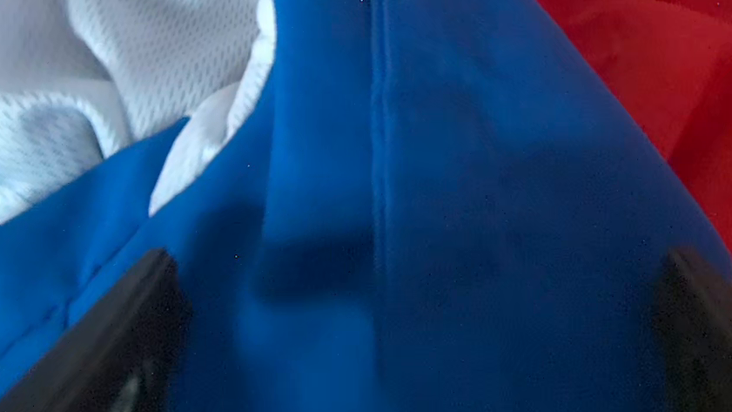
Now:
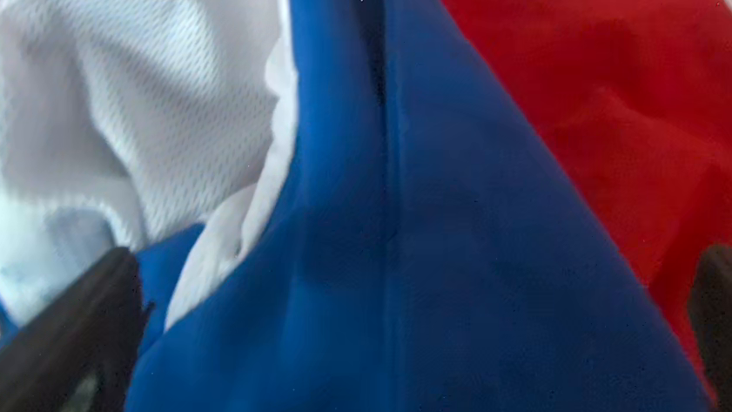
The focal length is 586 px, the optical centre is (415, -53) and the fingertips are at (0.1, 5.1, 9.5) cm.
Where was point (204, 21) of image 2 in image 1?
out of view
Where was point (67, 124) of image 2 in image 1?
[44, 27]
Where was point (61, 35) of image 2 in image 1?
out of view
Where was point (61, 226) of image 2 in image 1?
[38, 124]
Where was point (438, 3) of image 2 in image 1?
out of view
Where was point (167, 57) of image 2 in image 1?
out of view
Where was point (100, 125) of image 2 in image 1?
[78, 29]
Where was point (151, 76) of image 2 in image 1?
out of view
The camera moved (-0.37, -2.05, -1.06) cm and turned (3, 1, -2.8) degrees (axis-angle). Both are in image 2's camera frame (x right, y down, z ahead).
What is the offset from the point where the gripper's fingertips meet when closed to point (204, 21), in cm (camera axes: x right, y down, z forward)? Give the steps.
Same point in image 1: out of view, so can't triangulate
Estimated depth ≈ 15.7 cm
Right of the camera ≈ -5.6 cm
Down from the camera ≈ 1.8 cm
From the fingertips = (right, down, depth) - fingertips = (-5.6, 1.8, 15.7) - (0.1, 5.1, 9.5) = (-5.7, -3.3, 6.2) cm
Would closing now pinch that exact spot? no
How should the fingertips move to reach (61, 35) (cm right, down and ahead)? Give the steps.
Same point in image 1: out of view, so can't triangulate
Estimated depth ≈ 15.3 cm
Right of the camera ≈ -9.2 cm
Down from the camera ≈ 2.1 cm
From the fingertips = (right, down, depth) - fingertips = (-9.2, 2.1, 15.3) - (0.1, 5.1, 9.5) = (-9.3, -3.0, 5.8) cm
Would closing now pinch that exact spot? no
